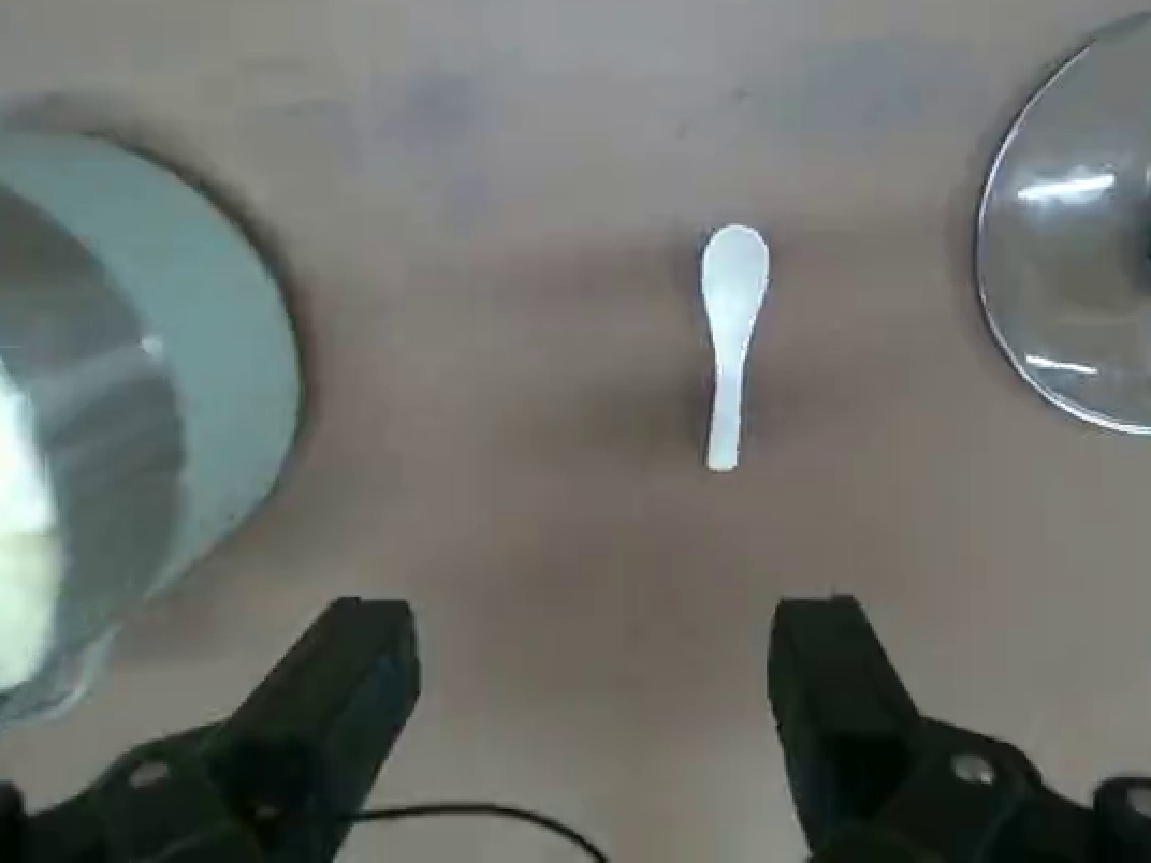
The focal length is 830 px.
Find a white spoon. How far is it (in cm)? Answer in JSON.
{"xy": [735, 278], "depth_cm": 45.4}
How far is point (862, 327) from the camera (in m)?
0.47
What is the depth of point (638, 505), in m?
0.50
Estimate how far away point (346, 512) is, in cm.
49.7
